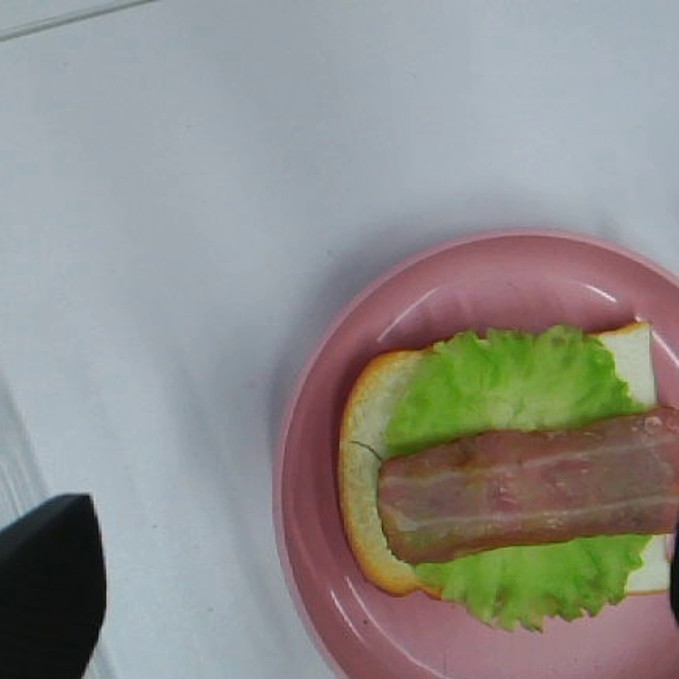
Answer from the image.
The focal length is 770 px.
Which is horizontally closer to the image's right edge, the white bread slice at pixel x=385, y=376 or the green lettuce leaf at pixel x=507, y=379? the green lettuce leaf
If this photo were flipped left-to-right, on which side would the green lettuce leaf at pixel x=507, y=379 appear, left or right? left
